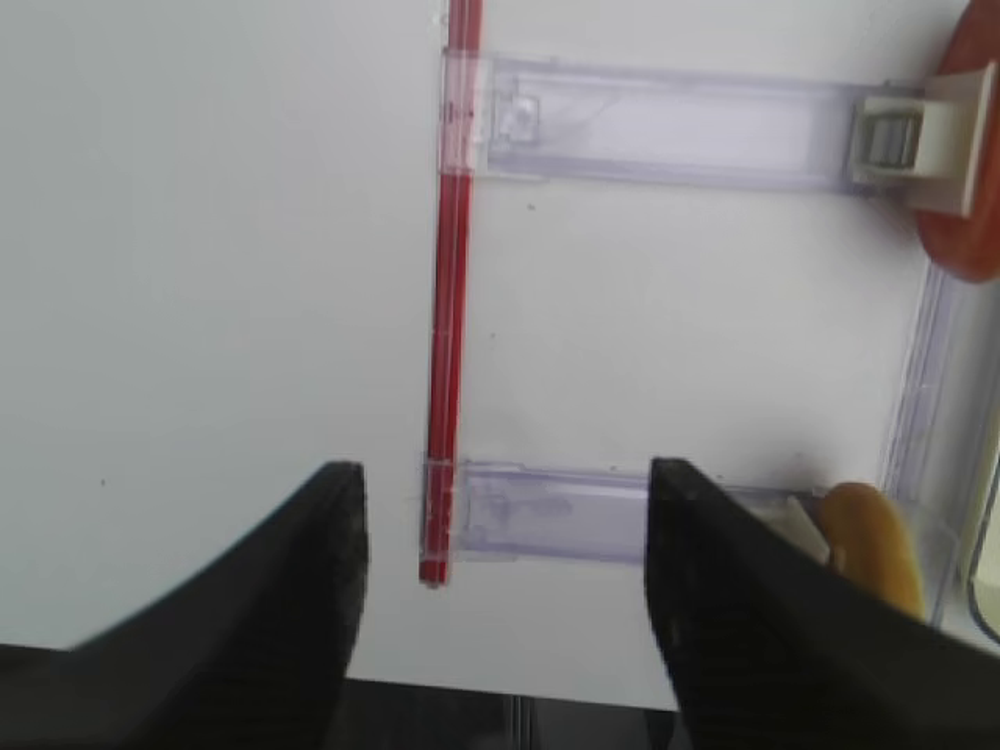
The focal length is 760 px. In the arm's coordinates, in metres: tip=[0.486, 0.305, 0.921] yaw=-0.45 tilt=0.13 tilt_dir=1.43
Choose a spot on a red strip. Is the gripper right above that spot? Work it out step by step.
Red strip: pixel (442, 480)
Going straight down, the gripper lands at: (518, 311)
Offset right in the image ≈ -0.027 m
Offset up in the image ≈ -0.065 m
Image right, in the arm's axes = (cos(yaw), sin(yaw)) = (cos(-0.45), sin(-0.45)) = (0.900, -0.435)
Image up, in the arm's axes = (-sin(yaw), cos(yaw)) = (0.435, 0.900)
Move = offset right × image right + offset up × image up = -0.027 × (0.900, -0.435) + (-0.065) × (0.435, 0.900) = (-0.053, -0.047) m
Goal = tip + move = (0.486, 0.305) + (-0.053, -0.047) = (0.433, 0.258) m
Length of the move = √((-0.053)² + (-0.047)²) = 0.071 m
Lined up (within 0.02 m)? 0.071 ≥ 0.02, so no
